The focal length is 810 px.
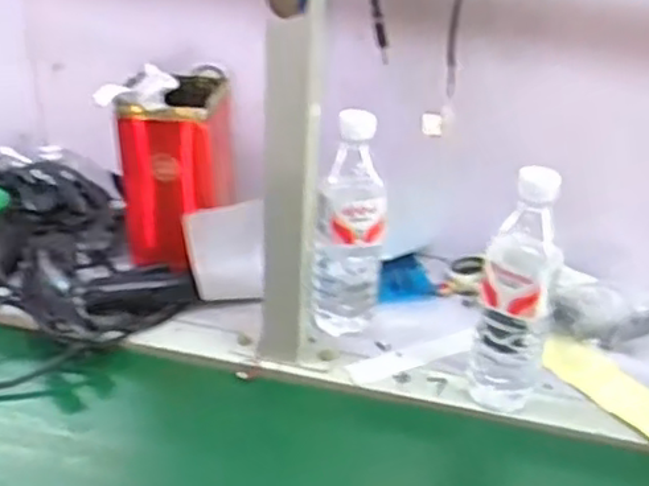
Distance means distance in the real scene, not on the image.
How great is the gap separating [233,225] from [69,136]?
37.2 cm

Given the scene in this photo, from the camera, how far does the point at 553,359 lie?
2.665 ft

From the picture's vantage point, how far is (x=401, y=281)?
3.108ft

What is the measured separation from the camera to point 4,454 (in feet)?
2.19

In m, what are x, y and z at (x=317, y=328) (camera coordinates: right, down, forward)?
(-0.006, 0.089, 0.843)

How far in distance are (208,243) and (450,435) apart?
0.30 metres

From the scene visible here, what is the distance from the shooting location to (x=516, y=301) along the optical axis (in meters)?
0.68

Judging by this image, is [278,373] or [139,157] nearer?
[278,373]

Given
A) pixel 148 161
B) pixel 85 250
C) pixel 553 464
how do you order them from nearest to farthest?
pixel 553 464
pixel 148 161
pixel 85 250

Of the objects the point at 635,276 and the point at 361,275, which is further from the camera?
the point at 635,276

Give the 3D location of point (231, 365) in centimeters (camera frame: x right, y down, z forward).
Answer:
(-8.6, 11.6, 77.2)

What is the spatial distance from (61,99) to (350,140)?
46.1cm

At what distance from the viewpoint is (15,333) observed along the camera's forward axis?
2.649 feet

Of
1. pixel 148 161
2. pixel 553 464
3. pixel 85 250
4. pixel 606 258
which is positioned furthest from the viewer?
pixel 606 258

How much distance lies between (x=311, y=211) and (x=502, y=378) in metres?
0.23

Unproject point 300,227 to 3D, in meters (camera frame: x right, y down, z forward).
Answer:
(-0.020, -0.012, 0.712)

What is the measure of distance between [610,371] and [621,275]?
0.32 metres

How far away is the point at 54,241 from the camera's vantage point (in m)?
0.95

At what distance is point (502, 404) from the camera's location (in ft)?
2.42

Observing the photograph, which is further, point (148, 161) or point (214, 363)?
point (148, 161)

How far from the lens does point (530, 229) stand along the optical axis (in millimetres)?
674

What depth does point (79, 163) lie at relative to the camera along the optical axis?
3.554ft

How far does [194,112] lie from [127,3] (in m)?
0.24
